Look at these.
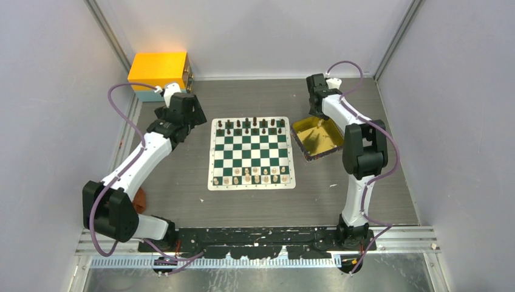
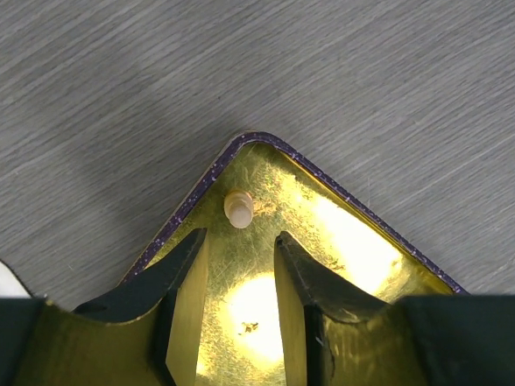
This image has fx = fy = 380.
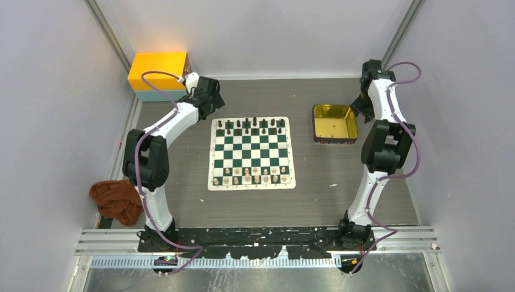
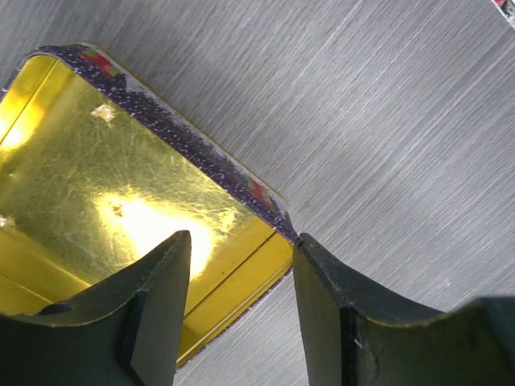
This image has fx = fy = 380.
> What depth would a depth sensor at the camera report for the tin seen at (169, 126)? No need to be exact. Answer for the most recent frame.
18 cm
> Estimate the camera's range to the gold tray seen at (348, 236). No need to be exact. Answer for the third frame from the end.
22 cm
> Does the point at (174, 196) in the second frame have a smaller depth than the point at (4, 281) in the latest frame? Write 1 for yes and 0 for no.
1
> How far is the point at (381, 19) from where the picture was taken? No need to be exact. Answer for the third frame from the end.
20 cm
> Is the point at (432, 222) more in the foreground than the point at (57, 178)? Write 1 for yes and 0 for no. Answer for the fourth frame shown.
0
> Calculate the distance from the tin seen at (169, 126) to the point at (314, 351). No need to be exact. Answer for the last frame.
12 cm
